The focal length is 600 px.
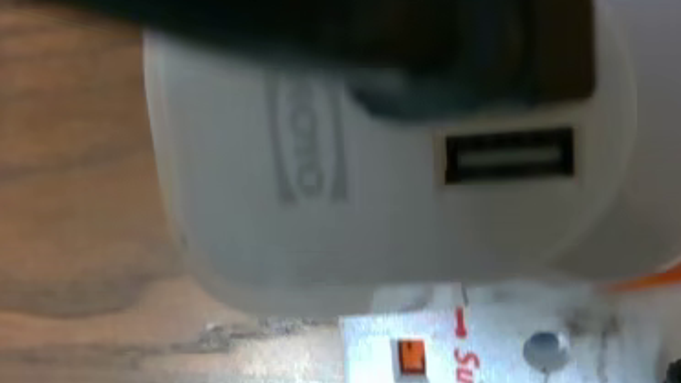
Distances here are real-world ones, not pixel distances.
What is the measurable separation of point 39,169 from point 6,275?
0.032 metres

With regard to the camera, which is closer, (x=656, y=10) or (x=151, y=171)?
(x=656, y=10)

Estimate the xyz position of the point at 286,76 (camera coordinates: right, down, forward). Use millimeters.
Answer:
(-6, -13, 66)

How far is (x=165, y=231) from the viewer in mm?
140

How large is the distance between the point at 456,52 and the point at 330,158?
0.021m

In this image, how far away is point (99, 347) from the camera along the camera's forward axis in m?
0.150

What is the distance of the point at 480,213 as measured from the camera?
6.4 cm

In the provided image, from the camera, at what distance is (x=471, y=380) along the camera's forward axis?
10.3 cm

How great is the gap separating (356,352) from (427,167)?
0.180 ft

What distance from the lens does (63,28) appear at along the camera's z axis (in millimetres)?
138

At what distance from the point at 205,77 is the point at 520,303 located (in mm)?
62

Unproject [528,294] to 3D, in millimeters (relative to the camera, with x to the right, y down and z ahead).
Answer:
(31, 17, 97)

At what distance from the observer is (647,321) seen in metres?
0.096

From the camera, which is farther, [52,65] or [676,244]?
[52,65]

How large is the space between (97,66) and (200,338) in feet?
0.223

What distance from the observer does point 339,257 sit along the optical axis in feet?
0.226

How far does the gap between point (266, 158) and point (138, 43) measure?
0.081 m

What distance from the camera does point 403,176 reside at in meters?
0.065

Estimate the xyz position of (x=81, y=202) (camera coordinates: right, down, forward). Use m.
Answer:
(-0.063, 0.003, 0.144)

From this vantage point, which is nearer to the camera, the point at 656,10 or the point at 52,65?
the point at 656,10

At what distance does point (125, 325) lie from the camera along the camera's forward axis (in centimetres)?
14.8
